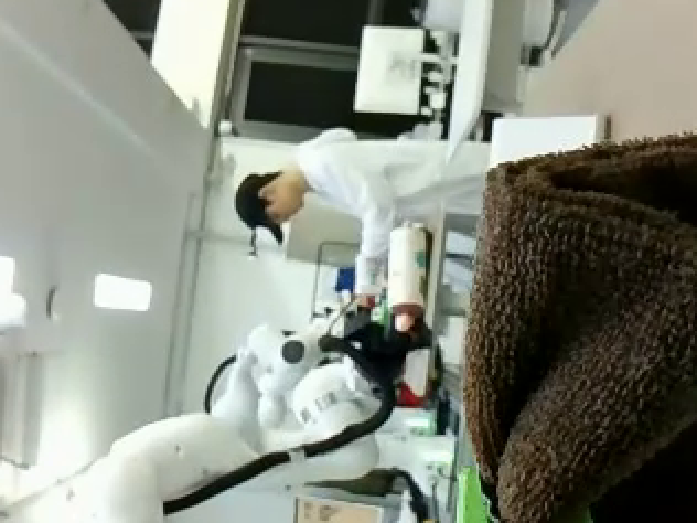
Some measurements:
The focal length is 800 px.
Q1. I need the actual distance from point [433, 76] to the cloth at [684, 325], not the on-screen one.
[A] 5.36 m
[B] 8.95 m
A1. [A]

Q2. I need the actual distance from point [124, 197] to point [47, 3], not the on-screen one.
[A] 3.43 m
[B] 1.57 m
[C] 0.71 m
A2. [B]

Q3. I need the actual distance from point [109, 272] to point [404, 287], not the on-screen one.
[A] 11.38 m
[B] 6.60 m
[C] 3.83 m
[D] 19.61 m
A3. [C]

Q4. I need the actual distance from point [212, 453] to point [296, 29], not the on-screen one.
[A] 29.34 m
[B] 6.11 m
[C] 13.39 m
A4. [B]

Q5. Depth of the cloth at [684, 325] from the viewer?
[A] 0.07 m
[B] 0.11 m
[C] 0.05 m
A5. [B]

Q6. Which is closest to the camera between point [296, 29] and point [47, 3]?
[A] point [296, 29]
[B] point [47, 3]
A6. [B]

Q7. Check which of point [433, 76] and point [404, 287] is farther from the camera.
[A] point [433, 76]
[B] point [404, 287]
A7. [A]

